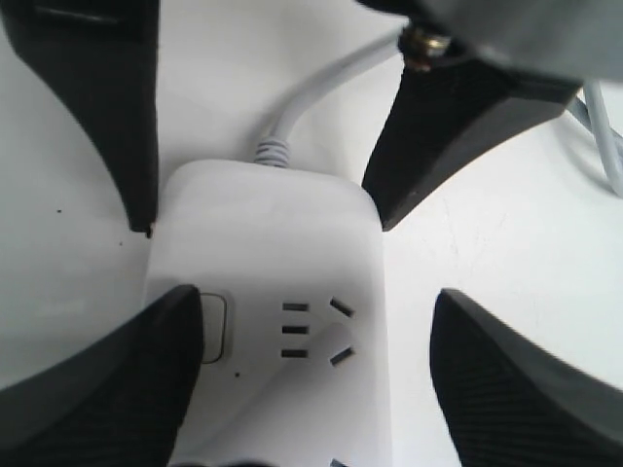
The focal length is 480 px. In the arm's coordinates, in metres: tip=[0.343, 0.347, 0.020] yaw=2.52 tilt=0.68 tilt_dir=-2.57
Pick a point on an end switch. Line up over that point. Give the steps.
End switch: pixel (216, 326)
Spot straight below the gripper: (298, 347)
Gap right in the picture ≈ -0.023 m
Gap up in the picture ≈ 0.005 m
Picture right, in the arm's axes = (cos(yaw), sin(yaw)) = (cos(2.52), sin(2.52)) = (-0.813, 0.582)
Picture up, in the arm's axes = (-sin(yaw), cos(yaw)) = (-0.582, -0.813)
Move = gap right × picture right + gap up × picture up = -0.023 × (-0.813, 0.582) + 0.005 × (-0.582, -0.813) = (0.016, -0.017) m
New position = tip + move = (0.343, 0.347) + (0.016, -0.017) = (0.359, 0.330) m
Length of the move = √(0.016² + (-0.017)²) = 0.023 m
Lined up to begin with (within 0.02 m)? 0.023 ≥ 0.02, so no
